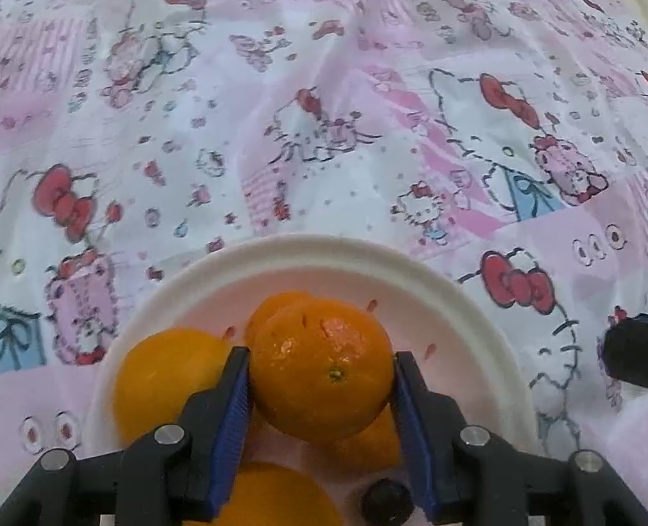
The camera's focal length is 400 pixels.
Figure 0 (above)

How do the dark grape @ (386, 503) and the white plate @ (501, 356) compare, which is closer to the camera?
The dark grape
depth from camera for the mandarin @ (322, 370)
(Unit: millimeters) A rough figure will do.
97 millimeters
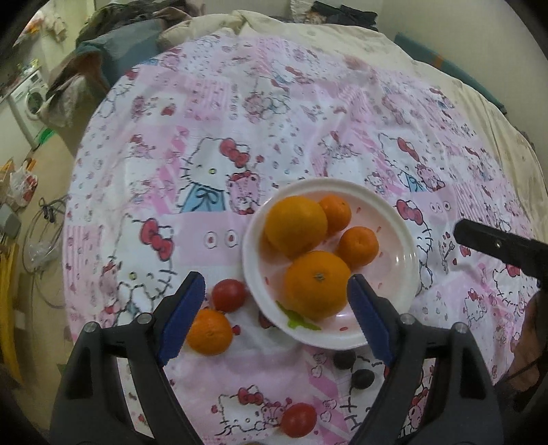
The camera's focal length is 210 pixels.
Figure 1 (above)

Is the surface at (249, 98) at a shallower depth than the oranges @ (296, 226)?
No
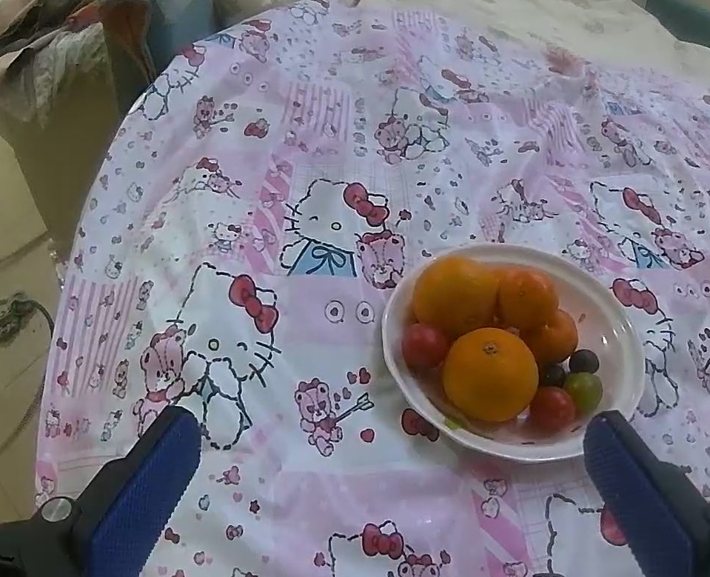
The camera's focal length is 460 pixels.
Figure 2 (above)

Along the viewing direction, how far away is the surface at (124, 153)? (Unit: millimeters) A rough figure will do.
391 millimeters
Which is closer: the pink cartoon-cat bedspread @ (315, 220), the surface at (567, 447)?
The surface at (567, 447)
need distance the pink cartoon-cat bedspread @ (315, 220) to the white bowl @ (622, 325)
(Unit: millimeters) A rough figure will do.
274 millimeters
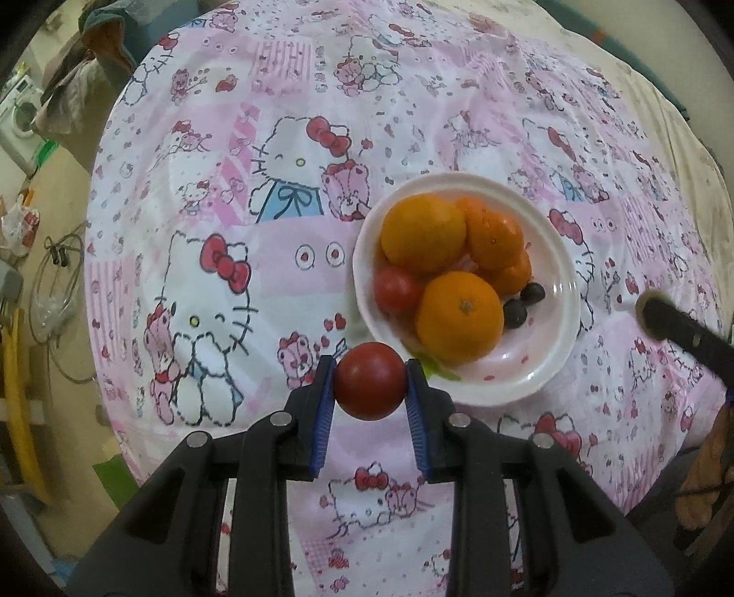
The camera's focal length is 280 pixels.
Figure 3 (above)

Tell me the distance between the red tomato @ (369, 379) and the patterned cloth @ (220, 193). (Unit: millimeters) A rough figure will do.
190 millimeters
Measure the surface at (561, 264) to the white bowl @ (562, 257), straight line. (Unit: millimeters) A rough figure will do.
6 millimeters
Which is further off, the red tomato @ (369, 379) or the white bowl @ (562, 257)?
The white bowl
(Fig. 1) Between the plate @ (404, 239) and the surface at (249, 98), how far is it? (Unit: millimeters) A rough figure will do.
358 millimeters
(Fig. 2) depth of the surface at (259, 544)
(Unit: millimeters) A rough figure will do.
212 millimeters
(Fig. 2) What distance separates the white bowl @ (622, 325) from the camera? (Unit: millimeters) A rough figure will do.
317 millimeters
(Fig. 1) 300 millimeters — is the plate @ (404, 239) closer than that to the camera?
Yes
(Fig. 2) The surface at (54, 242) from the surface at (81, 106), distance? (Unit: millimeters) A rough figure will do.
414 millimeters
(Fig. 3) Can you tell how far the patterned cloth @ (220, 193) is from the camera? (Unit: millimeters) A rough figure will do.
196 millimeters
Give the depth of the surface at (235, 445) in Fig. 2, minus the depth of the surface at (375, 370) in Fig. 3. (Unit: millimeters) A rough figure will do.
143 millimeters
